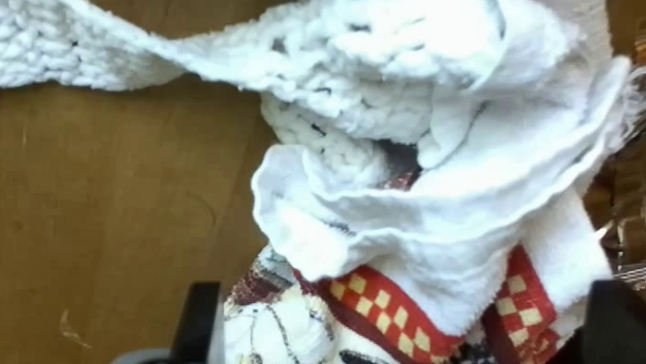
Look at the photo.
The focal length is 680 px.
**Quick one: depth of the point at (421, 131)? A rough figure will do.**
approximately 23 cm

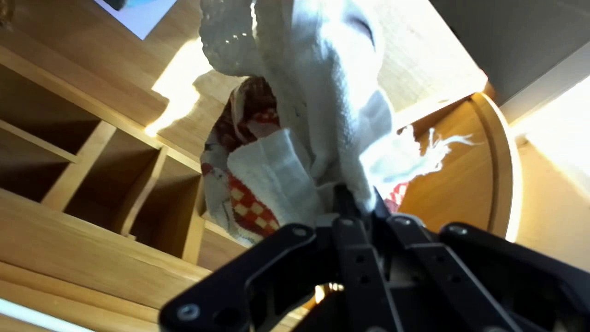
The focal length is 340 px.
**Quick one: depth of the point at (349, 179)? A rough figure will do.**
approximately 15 cm

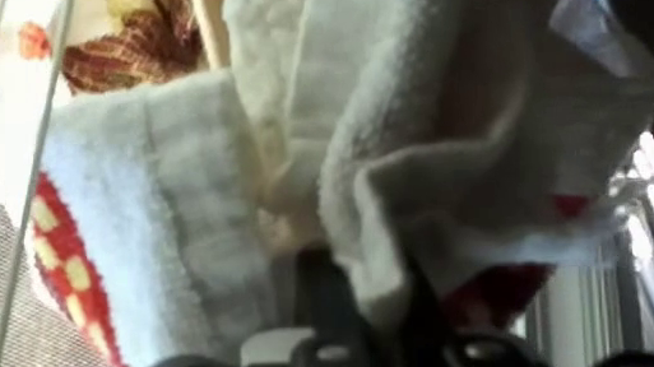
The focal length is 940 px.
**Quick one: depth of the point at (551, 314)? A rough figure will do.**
approximately 81 cm

